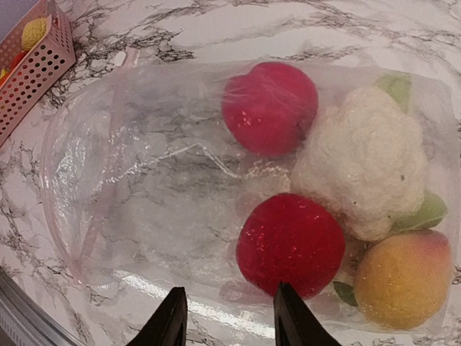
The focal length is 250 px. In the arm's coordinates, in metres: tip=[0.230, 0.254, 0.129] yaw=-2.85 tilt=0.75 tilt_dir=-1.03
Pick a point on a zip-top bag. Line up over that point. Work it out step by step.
Zip-top bag: pixel (144, 180)
Where the gripper would land: (248, 275)
Offset right in the picture: about -0.118 m
Offset up in the picture: about 0.081 m
Picture right, in the arm's axes = (cos(yaw), sin(yaw)) = (cos(-2.85), sin(-2.85)) = (-0.958, -0.287)
Picture up, in the arm's axes = (-sin(yaw), cos(yaw)) = (0.287, -0.958)
Move = offset right * picture right + offset up * picture up = -0.118 * (-0.958, -0.287) + 0.081 * (0.287, -0.958) = (0.136, -0.044) m
New position = tip + move = (0.230, 0.254) + (0.136, -0.044) = (0.366, 0.210) m
Length of the move = sqrt(0.136^2 + (-0.044)^2) = 0.143 m
Lined up already (within 0.02 m)? 0.143 >= 0.02, so no
